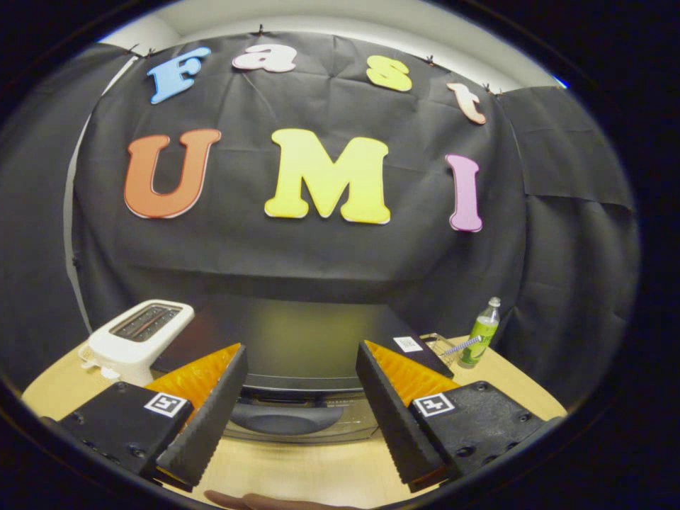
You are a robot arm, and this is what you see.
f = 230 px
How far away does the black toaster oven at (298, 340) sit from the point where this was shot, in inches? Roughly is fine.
10 inches
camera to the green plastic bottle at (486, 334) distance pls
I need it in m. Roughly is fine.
0.41 meters
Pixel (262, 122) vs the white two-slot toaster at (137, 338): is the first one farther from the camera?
Yep
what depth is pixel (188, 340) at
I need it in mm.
205 millimeters
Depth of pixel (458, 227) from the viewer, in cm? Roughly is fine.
66 centimeters
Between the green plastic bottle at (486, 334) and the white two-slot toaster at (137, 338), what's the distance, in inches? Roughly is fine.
25 inches
